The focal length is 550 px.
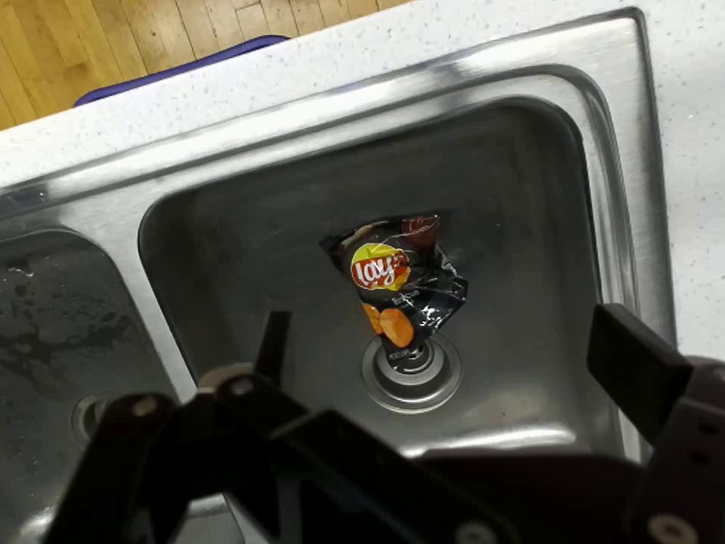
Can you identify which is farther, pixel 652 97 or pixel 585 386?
pixel 585 386

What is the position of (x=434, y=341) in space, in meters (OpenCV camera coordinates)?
(0.081, 0.079, 0.627)

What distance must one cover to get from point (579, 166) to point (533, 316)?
0.720 ft

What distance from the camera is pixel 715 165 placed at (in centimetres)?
40.5

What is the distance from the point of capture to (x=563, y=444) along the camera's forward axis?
0.63m

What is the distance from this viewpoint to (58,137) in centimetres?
40.8

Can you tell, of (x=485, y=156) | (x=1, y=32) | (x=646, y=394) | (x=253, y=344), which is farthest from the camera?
(x=1, y=32)

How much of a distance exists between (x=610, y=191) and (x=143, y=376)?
539 mm

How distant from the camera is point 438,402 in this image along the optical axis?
0.65 m

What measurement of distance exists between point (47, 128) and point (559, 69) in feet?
1.23

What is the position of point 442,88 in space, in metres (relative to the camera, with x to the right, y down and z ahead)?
(0.055, -0.128, 0.386)

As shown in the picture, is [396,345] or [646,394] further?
[396,345]

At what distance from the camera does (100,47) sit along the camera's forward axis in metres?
1.19

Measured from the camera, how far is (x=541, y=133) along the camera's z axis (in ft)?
1.49

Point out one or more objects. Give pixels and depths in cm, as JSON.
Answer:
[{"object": "sink", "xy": [514, 265], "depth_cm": 57.5}, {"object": "black packet", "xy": [412, 282], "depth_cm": 54.2}, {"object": "drain", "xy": [416, 394], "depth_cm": 65.7}]

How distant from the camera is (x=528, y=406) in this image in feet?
2.09

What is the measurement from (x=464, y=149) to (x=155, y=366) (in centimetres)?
42.9

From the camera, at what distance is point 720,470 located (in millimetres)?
82
